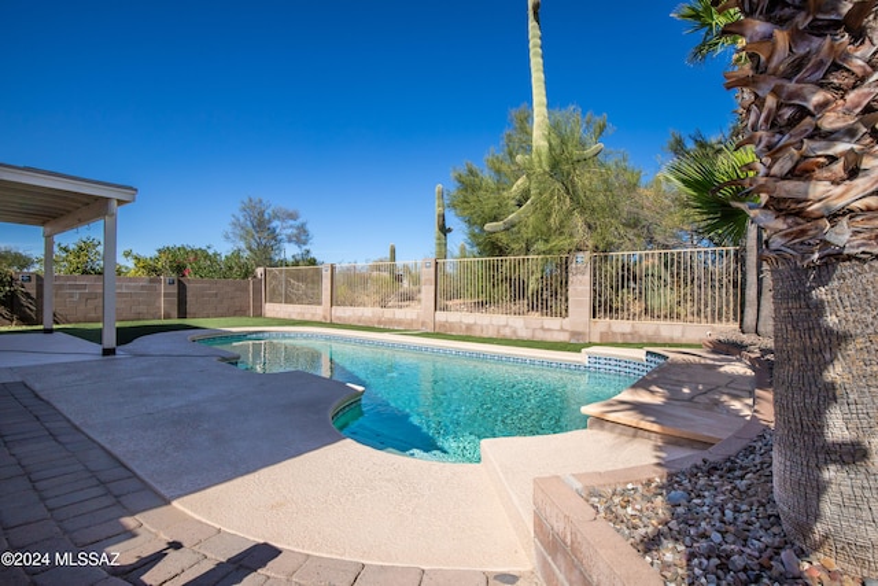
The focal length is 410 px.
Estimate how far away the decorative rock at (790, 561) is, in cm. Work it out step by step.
Endpoints: (786, 549), (797, 577)
True size ≈ 10.1 cm
Size in pixels = √((797 − 786)² + (577 − 549)²) = 30 px
Distance from the camera = focal length × true size ÷ size in pixels = 410 × 10.1 ÷ 30 = 138.0 cm
